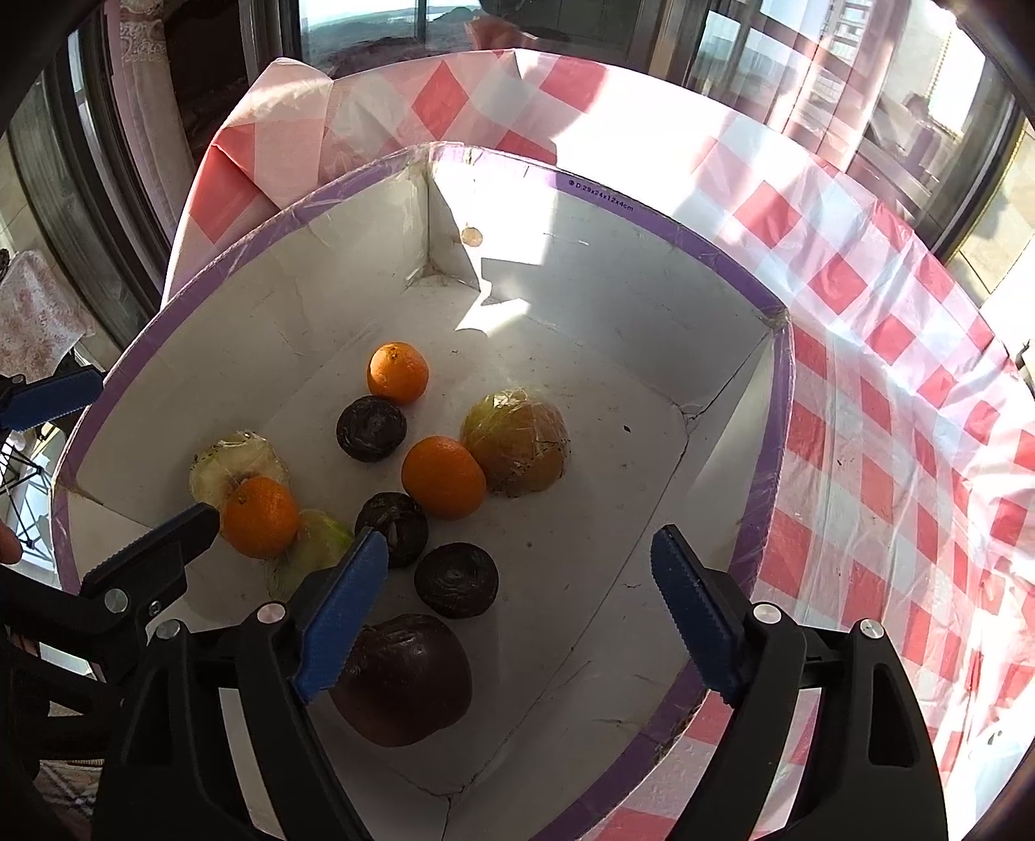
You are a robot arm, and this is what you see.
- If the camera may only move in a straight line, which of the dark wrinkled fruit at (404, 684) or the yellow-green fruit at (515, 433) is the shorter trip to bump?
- The dark wrinkled fruit.
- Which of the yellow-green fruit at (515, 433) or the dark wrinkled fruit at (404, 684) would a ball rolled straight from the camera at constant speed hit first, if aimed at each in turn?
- The dark wrinkled fruit.
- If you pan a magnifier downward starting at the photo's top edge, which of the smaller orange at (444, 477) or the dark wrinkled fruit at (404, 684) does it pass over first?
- The smaller orange.
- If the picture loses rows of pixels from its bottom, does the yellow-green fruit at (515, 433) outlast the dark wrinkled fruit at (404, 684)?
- Yes.
